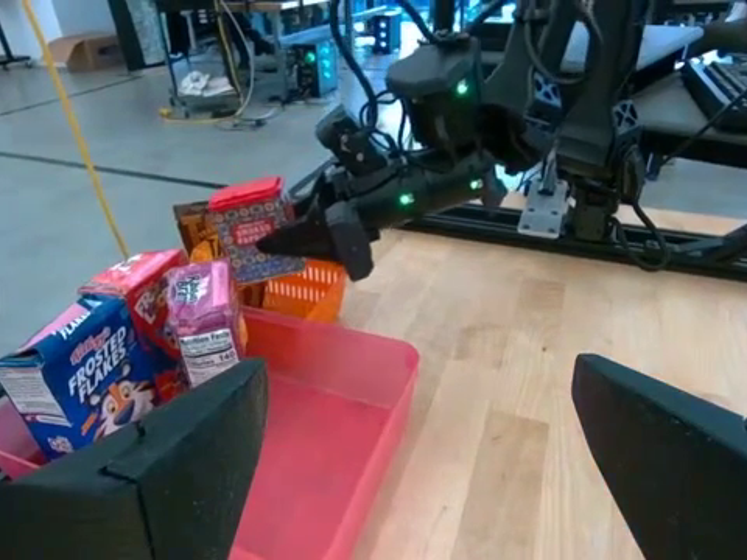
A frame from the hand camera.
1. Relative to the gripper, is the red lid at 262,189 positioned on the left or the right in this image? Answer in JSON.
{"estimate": "left"}
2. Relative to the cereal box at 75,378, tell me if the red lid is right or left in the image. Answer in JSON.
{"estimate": "right"}
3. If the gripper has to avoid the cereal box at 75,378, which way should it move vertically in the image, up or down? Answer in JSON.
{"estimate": "up"}
